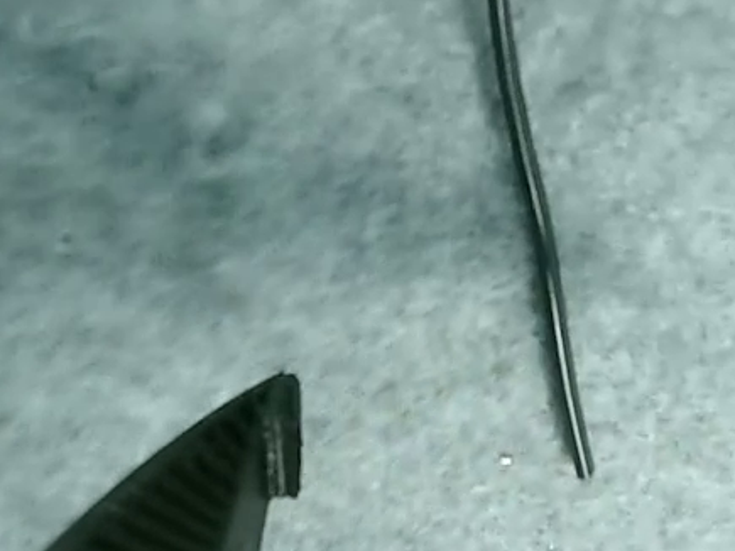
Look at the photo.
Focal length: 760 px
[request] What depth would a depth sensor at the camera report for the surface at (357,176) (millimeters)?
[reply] 135mm
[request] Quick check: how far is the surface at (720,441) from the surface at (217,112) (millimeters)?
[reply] 118mm
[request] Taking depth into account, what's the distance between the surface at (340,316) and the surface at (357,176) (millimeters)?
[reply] 27mm
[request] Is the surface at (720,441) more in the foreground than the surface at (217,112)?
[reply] Nope
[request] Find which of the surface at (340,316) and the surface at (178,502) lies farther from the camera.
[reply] The surface at (340,316)
